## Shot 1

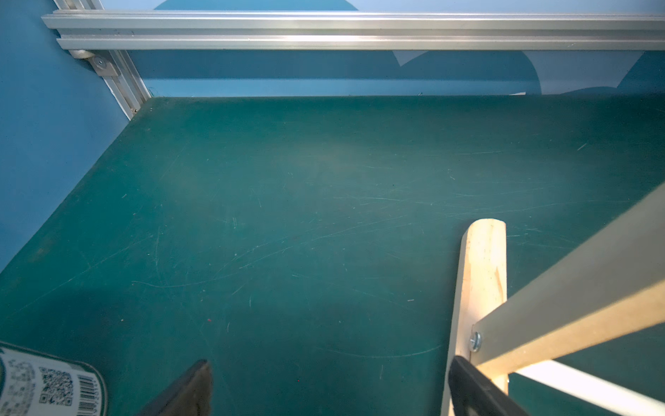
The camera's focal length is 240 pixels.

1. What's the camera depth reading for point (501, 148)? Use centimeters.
28
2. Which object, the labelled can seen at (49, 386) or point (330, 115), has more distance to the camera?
point (330, 115)
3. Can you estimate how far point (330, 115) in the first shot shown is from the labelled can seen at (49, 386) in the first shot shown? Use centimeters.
32
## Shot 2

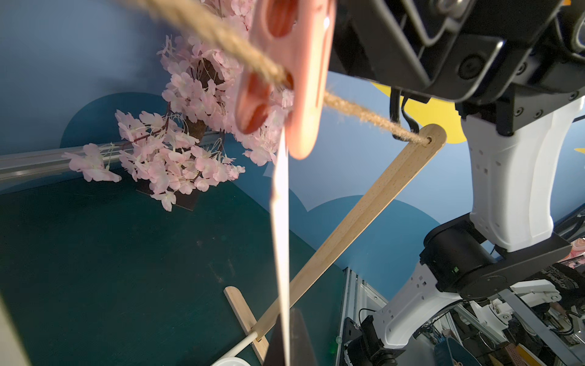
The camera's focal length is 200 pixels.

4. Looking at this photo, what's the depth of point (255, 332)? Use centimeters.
41
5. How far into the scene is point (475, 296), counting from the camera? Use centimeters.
29
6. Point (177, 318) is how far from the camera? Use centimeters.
37
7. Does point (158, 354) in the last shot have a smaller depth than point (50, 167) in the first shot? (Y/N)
N
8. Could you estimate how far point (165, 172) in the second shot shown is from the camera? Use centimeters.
31
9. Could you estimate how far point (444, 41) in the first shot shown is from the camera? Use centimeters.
31
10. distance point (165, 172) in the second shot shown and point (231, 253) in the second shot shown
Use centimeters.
28
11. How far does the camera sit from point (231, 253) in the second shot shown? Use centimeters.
53
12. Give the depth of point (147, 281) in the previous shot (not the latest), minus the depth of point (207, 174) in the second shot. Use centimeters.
-17
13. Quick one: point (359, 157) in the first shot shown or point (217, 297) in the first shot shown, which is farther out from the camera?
point (359, 157) in the first shot shown
